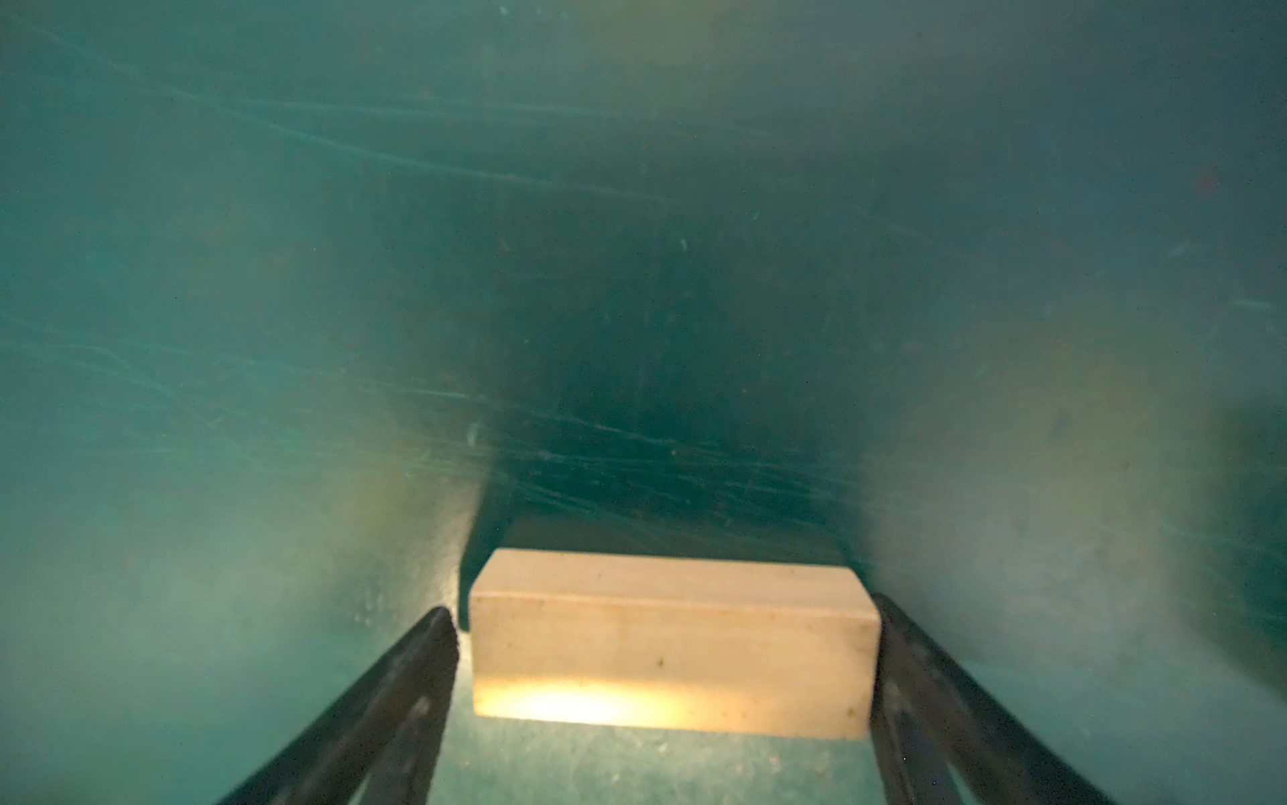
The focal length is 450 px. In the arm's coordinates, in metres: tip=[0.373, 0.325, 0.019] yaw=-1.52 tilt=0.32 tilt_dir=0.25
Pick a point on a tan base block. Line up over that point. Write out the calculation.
Tan base block: pixel (671, 642)
Spot straight below the gripper: (643, 630)
Gap right in the image: about 0.006 m
Gap up in the image: about 0.007 m, after correcting for the viewing angle (in raw pixels, the point is below the landing spot)
Image right, in the arm's axes = (cos(yaw), sin(yaw)) = (cos(-1.52), sin(-1.52)) = (0.051, -0.999)
Image up, in the arm's axes = (-sin(yaw), cos(yaw)) = (0.999, 0.051)
Move = gap right * image right + gap up * image up = 0.006 * (0.051, -0.999) + 0.007 * (0.999, 0.051) = (0.007, -0.006) m
Goal = tip + move = (0.373, 0.325) + (0.007, -0.006) = (0.380, 0.319) m
Distance to move = sqrt(0.007^2 + (-0.006)^2) = 0.009 m
Already lined up (within 0.02 m)? 0.009 < 0.02, so yes
